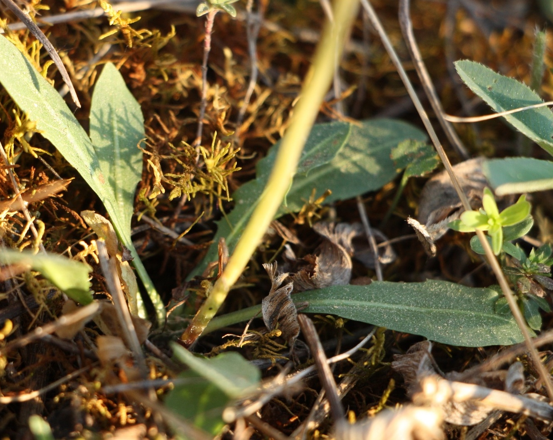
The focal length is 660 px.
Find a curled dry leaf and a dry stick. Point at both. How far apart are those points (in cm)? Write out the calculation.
Curled dry leaf: at (116, 253), depth: about 12.0 cm
Dry stick: at (120, 305), depth: about 10.9 cm
Gap across the image: about 0.9 cm
Depth gap = 12.0 - 10.9 = 1.1 cm
Straight-line distance = sqrt(gap across the image^2 + depth gap^2) = sqrt(0.9^2 + 1.1^2) = 1.4 cm
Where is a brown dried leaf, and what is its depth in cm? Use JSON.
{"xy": [280, 305], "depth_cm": 12.0}
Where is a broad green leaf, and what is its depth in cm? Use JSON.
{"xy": [410, 310], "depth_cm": 12.2}
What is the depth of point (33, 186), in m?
0.121
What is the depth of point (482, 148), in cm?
15.3
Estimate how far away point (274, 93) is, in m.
0.159
